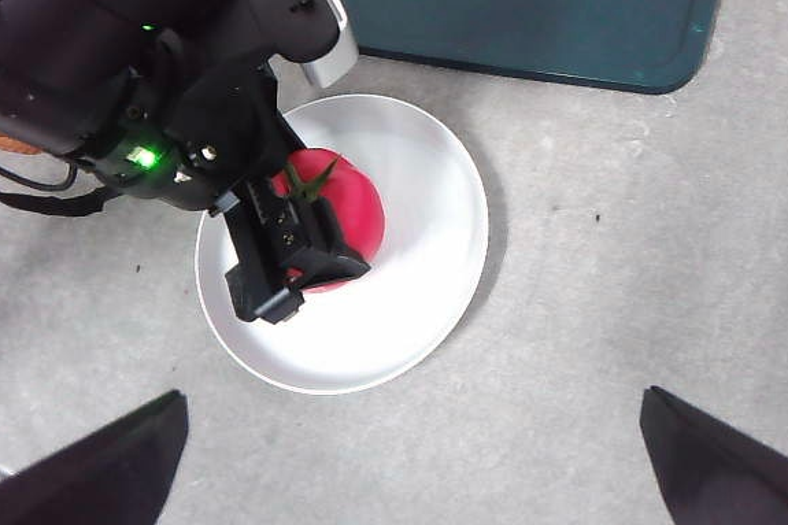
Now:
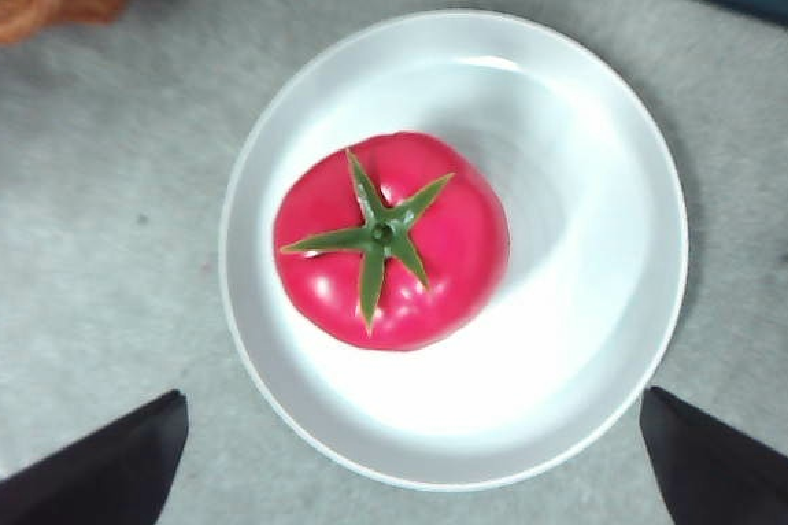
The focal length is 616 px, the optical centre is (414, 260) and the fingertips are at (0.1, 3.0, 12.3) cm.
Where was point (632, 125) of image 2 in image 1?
[448, 143]
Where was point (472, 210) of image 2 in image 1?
[354, 181]
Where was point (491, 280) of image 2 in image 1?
[368, 234]
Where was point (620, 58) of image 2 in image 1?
[441, 111]
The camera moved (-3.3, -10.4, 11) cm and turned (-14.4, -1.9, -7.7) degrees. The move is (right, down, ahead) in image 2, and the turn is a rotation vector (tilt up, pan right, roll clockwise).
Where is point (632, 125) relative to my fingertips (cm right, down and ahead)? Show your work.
In image 1: (448, 143)
Lens distortion: small
Without the rotation = (448, 143) rotated by (14.4, 1.9, 7.7) degrees = (500, -22)
Shift in y = -22 - 125 = -147 px
Pixels from centre = -22 - 260 = -282 px
Depth = (focal length * move down - pixels from centre * move ahead) / shift = (616 * (-10.4) - (-282) * 11) / (-147) = (-6406.4 - (-3102)) / (-147) = -3304.4 / (-147) = 22.5 cm
Right of the camera = (x - centre x) * depth / focal length = (632 - 414) * 22.5 / 616 = 8.0 cm
Down from the camera = (y - centre y) * depth / focal length = (125 - 260) * 22.5 / 616 = -4.9 cm
Offset = (right, down, depth) - fingertips = (8.0, -4.9, 22.5) - (0.1, 3.0, 12.3) = (7.9, -7.9, 10.2) cm
Between the fingers? no
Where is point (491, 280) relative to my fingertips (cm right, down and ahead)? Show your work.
In image 1: (368, 234)
Lens distortion: small
Without the rotation = (368, 234) rotated by (14.4, 1.9, 7.7) degrees = (402, 70)
Shift in y = 70 - 280 = -210 px
Pixels from centre = 70 - 260 = -190 px
Depth = (focal length * move down - pixels from centre * move ahead) / shift = (616 * (-10.4) - (-190) * 11) / (-210) = (-6406.4 - (-2090)) / (-210) = -4316.4 / (-210) = 20.6 cm
Right of the camera = (x - centre x) * depth / focal length = (491 - 414) * 20.6 / 616 = 2.6 cm
Down from the camera = (y - centre y) * depth / focal length = (280 - 260) * 20.6 / 616 = 0.7 cm
Offset = (right, down, depth) - fingertips = (2.6, 0.7, 20.6) - (0.1, 3.0, 12.3) = (2.5, -2.3, 8.3) cm
Between the fingers? no
